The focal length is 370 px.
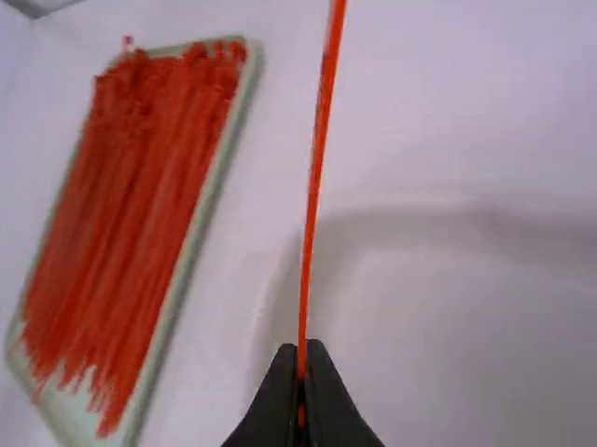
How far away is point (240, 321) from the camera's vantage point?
255mm

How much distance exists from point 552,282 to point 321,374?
13.4 centimetres

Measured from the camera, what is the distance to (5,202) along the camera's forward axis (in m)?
0.58

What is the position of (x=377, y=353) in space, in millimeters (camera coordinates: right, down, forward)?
(41, 67, 194)

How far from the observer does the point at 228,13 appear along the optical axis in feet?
1.18

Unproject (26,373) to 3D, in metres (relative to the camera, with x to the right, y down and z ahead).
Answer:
(-0.303, 0.162, 0.401)

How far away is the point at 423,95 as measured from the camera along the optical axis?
0.712 ft

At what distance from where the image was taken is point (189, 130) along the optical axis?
12.81 inches

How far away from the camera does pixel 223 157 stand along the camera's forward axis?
0.30m

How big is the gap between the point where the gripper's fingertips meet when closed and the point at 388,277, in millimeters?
116

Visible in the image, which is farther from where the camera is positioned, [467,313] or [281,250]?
[281,250]

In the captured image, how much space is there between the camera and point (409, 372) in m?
0.18

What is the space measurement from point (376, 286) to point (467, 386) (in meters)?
0.06

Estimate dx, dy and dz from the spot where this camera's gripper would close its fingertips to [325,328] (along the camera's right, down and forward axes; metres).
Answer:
(0.014, 0.024, 0.119)

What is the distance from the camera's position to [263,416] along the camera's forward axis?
5.9 centimetres

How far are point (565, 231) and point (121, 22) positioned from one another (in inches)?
22.70

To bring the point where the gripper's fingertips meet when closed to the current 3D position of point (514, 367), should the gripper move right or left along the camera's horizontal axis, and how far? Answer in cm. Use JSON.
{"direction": "right", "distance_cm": 9.3}

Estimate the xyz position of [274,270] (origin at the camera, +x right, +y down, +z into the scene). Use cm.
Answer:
(-1.7, 2.9, 24.8)

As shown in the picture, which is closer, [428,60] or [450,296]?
[450,296]

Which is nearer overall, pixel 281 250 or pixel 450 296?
pixel 450 296

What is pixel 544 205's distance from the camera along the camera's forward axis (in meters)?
0.17

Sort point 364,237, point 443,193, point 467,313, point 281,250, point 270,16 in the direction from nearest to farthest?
1. point 467,313
2. point 443,193
3. point 364,237
4. point 281,250
5. point 270,16

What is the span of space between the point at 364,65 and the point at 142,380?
0.29 metres

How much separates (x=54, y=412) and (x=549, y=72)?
480 millimetres

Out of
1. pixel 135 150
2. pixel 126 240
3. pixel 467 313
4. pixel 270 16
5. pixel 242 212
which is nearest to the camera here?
pixel 467 313

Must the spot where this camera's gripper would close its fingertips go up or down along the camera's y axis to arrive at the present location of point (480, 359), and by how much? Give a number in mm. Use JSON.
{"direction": "down", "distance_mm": 26}

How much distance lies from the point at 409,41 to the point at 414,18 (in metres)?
0.02
